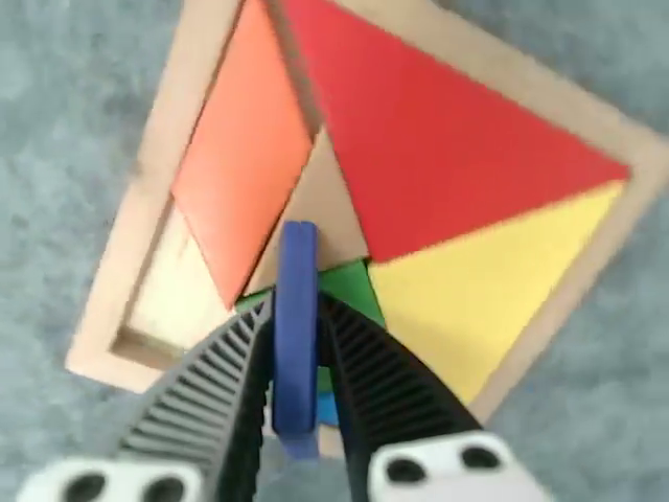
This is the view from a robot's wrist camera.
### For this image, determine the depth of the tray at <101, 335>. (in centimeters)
12.9

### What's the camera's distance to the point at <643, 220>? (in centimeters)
14.0

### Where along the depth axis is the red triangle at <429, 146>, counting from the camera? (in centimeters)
11.7

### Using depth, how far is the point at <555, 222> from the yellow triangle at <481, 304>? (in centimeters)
3.0

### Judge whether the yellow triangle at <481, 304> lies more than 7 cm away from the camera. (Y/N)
Y

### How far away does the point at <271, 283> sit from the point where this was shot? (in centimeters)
12.6

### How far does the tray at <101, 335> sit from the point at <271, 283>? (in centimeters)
4.8

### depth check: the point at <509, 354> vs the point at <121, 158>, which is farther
point at <509, 354>

